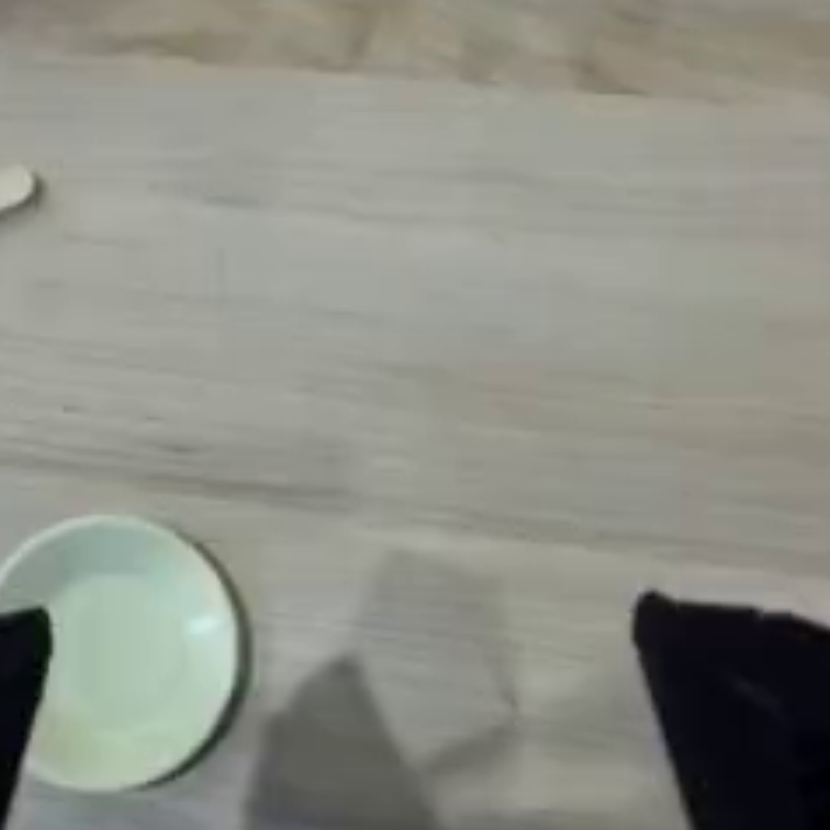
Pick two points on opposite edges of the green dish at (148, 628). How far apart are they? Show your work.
True size ≈ 7.8 cm
Edges: (84, 520), (160, 779)
Apparent size = √((160 - 84)² + (779 - 520)²) = 270 px
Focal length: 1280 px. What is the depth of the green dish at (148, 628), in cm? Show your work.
Depth = focal length · true size / apparent size = 1280 · 7.8 / 270 = 37.0 cm
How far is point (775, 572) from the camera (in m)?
0.356
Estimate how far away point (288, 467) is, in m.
0.380
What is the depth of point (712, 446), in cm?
36.3
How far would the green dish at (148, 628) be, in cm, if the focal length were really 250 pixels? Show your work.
Depth = focal length · true size / apparent size = 250 · 7.8 / 270 = 7.2 cm
